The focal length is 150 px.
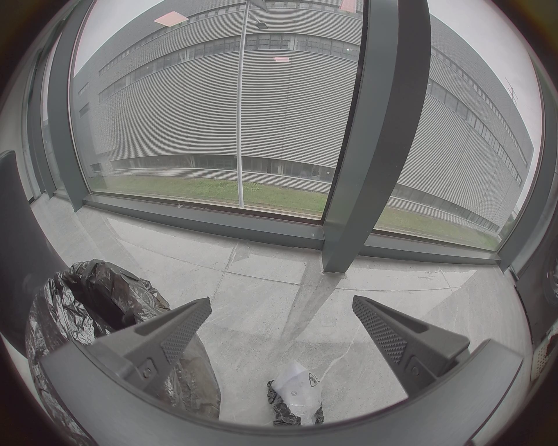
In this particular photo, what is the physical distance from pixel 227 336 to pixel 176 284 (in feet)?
0.600

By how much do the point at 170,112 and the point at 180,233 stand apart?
386mm

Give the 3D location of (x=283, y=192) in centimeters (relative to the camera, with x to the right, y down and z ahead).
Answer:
(1.3, -9.5, 45.2)

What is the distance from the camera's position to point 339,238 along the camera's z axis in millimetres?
321

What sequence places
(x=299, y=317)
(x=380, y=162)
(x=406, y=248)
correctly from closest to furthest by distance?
(x=380, y=162) < (x=299, y=317) < (x=406, y=248)

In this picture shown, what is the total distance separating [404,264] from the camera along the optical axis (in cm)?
42.3

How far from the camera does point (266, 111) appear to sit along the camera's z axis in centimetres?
32.3

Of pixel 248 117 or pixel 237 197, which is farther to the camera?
pixel 237 197

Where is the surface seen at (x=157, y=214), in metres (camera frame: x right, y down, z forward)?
(-0.437, -0.032, 0.454)

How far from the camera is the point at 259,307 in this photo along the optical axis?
308 mm

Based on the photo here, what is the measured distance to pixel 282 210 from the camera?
1.610ft

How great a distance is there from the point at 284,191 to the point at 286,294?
0.947ft

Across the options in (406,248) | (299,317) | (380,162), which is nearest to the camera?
(380,162)

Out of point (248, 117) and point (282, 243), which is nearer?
point (248, 117)

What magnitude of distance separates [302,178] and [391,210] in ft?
1.070

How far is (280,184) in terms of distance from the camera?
1.438ft

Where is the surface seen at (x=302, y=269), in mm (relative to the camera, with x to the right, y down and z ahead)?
(63, 125, 397)

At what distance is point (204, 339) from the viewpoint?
0.238m

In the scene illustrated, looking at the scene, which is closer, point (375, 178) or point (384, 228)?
point (375, 178)

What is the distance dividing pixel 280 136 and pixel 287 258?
0.332 meters

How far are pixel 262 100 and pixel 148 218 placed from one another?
0.568m

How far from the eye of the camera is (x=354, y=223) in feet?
0.943

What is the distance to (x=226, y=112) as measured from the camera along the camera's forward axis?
1.079 feet
